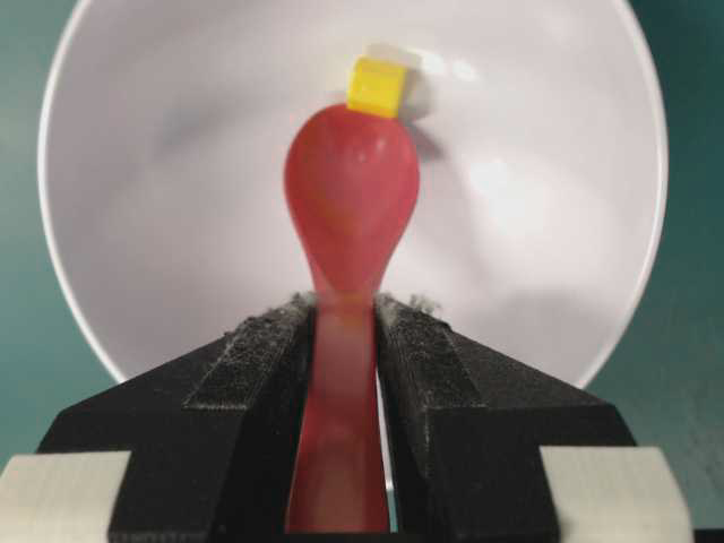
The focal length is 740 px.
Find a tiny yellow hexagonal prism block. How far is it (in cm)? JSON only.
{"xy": [378, 79], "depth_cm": 19.9}
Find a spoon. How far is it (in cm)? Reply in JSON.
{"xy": [351, 172], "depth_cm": 17.9}
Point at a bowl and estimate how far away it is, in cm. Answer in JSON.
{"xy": [179, 101], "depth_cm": 21.6}
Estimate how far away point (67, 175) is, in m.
0.20
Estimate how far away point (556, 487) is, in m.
0.08
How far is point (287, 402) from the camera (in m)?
0.11
